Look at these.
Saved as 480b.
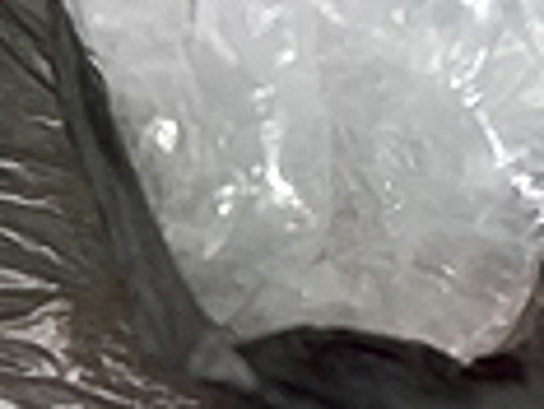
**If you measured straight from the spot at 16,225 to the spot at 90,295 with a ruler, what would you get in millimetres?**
35 mm

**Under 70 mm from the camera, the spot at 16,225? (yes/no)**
no

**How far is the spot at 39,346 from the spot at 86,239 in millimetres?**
38 mm

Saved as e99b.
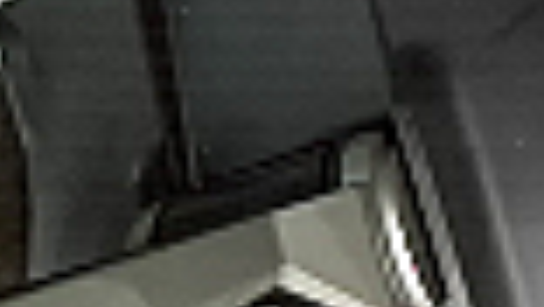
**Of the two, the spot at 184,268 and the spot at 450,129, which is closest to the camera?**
the spot at 184,268

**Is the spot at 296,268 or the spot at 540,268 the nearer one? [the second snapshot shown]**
the spot at 296,268

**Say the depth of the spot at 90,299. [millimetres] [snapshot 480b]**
141 mm

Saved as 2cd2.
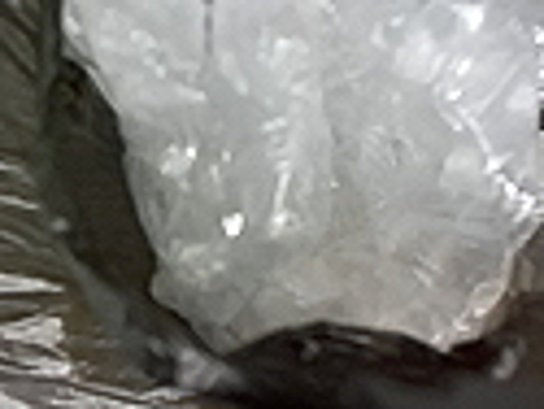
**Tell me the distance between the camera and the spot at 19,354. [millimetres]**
125 mm

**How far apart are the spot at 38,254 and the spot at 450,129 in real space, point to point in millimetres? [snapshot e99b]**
339 mm

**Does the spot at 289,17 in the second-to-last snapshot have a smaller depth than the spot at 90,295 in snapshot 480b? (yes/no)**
no

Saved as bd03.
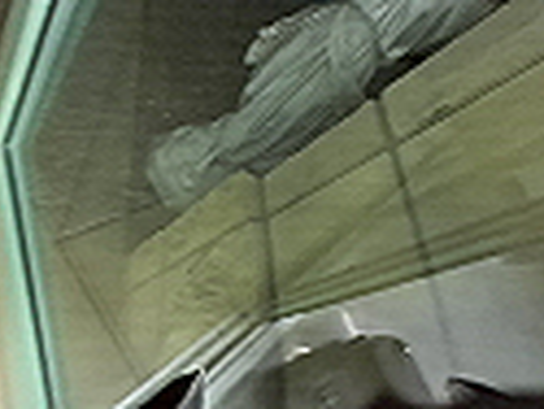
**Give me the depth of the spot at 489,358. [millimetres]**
242 mm

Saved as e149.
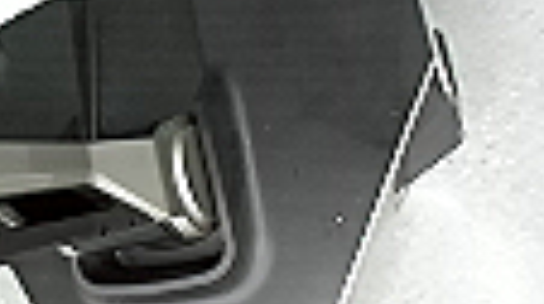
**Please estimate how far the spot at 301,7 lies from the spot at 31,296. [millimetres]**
472 mm

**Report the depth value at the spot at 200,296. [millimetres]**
425 mm

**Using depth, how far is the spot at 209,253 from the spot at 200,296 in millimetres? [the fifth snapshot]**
43 mm

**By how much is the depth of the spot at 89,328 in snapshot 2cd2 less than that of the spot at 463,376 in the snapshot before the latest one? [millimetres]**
117 mm

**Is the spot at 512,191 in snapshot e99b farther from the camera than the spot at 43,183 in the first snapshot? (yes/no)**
yes

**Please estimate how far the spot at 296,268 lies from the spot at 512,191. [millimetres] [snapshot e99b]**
187 mm

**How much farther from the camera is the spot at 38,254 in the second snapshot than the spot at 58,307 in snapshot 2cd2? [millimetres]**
384 mm

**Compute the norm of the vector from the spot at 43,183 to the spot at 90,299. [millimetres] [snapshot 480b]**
45 mm

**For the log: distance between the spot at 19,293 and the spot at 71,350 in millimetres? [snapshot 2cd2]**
27 mm

